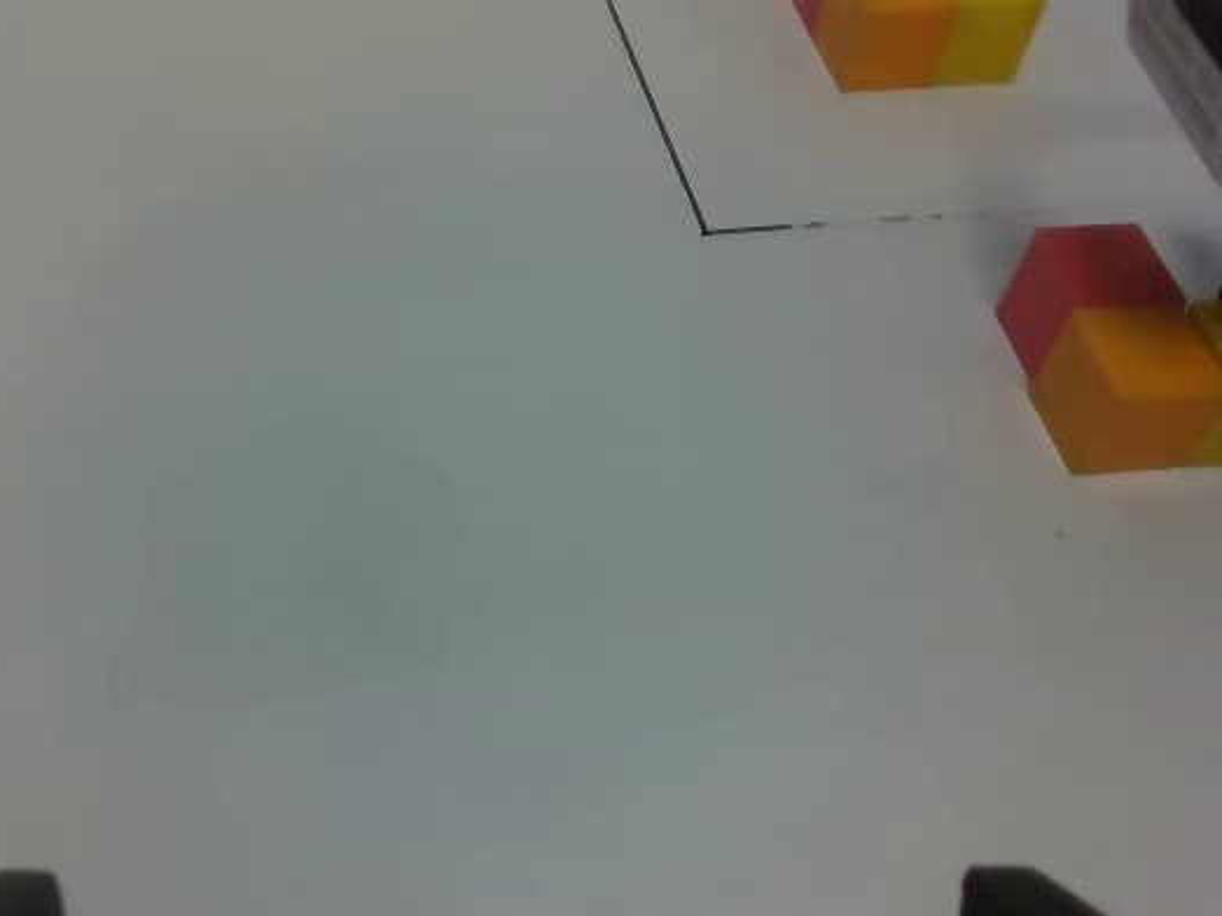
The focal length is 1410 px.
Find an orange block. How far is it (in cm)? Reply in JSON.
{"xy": [1125, 391], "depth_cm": 45.4}
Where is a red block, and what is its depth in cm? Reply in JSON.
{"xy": [1078, 267], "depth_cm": 48.4}
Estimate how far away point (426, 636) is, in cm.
42.5
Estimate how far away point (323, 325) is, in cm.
50.1
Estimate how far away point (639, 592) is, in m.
0.440
